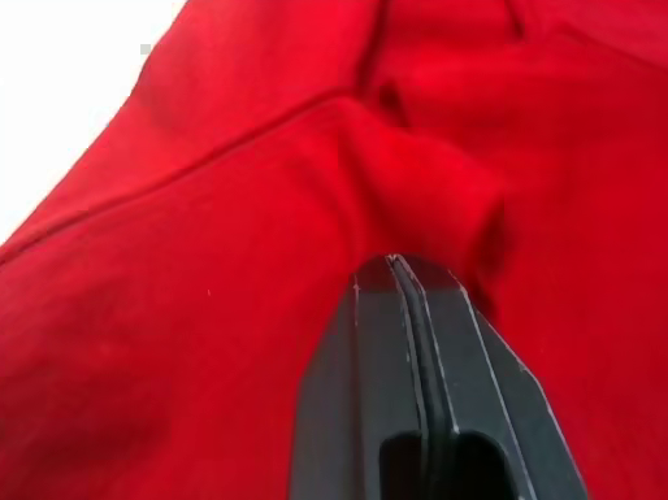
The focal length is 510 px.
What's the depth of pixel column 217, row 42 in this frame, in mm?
124 mm
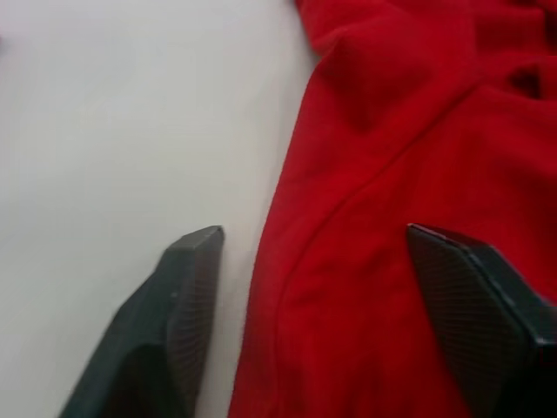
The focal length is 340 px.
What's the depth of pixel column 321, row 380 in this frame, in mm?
77 mm
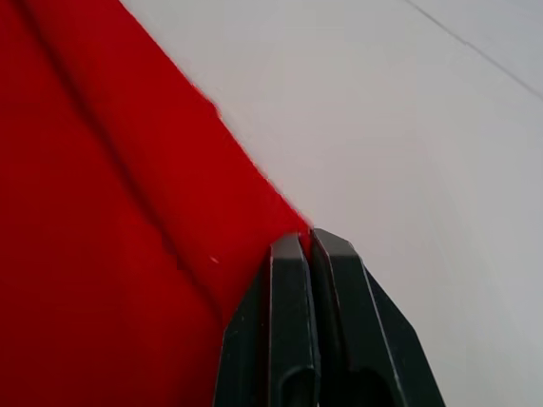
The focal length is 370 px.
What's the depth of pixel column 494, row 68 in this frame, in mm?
222 mm
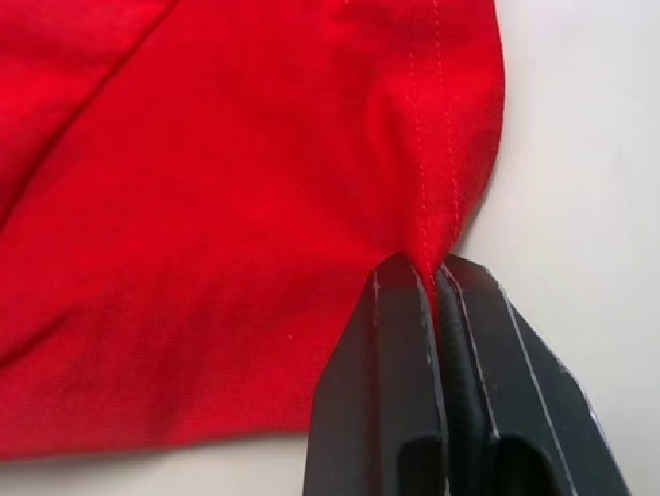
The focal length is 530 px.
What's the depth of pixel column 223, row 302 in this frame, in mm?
100 mm
